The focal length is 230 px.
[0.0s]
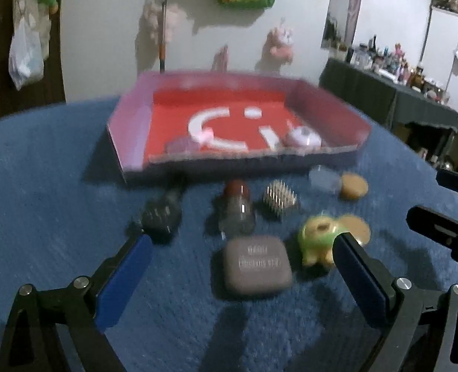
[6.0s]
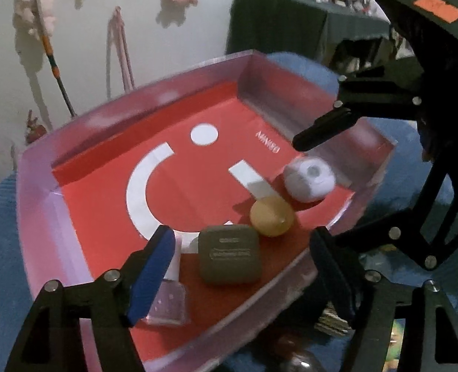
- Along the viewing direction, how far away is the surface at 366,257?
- 0.185 meters.
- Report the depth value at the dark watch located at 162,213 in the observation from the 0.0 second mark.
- 0.180 meters.
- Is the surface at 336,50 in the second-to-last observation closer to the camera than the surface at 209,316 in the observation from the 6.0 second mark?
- No.
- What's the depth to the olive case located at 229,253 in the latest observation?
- 0.168 meters.
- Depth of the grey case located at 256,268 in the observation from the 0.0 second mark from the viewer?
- 0.151 meters.
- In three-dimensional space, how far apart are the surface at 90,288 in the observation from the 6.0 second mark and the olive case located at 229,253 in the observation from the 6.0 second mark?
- 0.113 meters.
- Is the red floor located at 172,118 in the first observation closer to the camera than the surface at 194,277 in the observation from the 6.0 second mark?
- No.
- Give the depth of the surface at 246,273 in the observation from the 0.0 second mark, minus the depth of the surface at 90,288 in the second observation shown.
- 0.078 meters.
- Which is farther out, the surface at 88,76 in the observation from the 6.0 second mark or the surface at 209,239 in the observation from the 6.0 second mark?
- The surface at 88,76 in the observation from the 6.0 second mark.
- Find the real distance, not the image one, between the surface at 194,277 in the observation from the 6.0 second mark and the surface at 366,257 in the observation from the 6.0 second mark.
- 0.161 meters.
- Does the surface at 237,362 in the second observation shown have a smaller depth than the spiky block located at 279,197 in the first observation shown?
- Yes.
